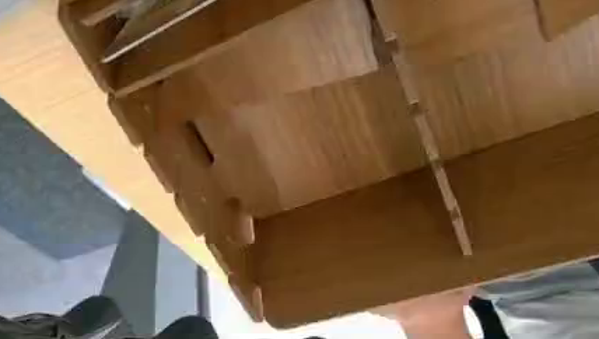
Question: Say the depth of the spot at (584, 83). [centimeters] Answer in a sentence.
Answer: The camera is 27.5 cm from the spot at (584, 83).

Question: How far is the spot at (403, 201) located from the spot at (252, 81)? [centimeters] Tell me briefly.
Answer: 9.2 cm or so.

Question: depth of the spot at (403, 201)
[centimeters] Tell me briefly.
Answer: 29.5 cm.

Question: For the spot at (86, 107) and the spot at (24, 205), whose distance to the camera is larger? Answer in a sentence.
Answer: The spot at (24, 205) is deeper.

